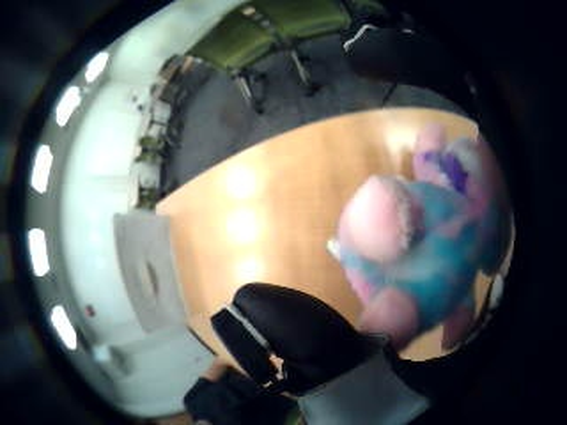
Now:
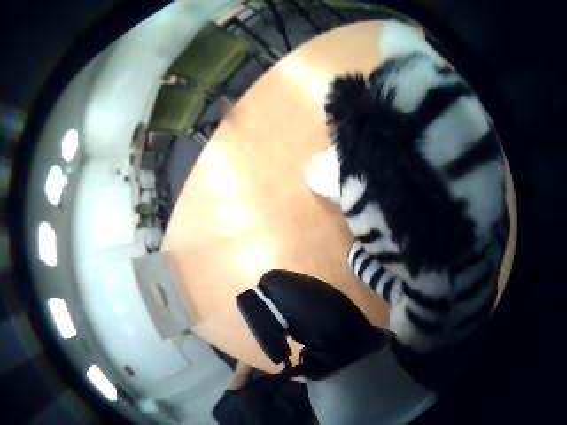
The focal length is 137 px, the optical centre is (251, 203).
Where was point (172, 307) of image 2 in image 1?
[163, 296]
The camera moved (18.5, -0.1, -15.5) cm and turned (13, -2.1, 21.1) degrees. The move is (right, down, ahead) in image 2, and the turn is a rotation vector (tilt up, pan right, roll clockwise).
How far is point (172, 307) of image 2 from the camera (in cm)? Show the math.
In image 1: (163, 296)
Lens distortion: too large to triangulate
Estimated depth ~ 38.2 cm
